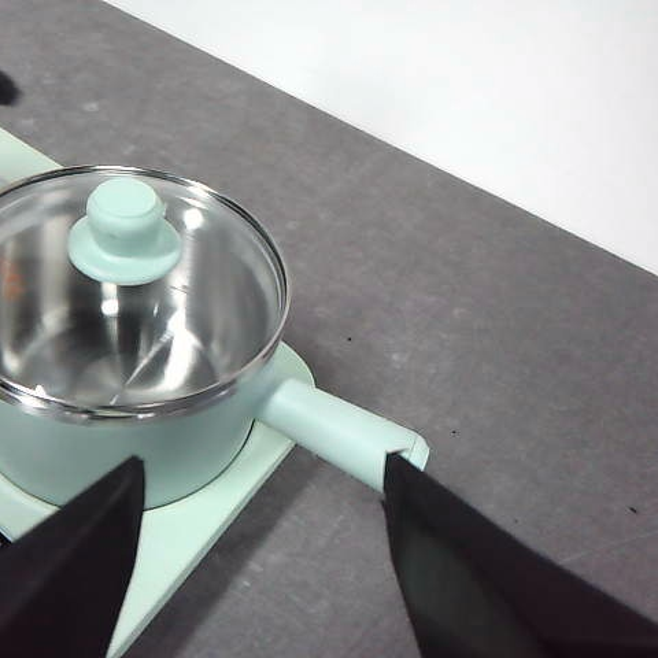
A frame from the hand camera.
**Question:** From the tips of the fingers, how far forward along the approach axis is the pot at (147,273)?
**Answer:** 6.0 inches from the fingertips.

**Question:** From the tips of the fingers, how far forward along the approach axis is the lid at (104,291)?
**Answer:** 6.4 inches from the fingertips.

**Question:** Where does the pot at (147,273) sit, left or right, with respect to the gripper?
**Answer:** The answer is left.

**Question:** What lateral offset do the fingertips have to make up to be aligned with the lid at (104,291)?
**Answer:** Maybe 2.9 inches to the left.

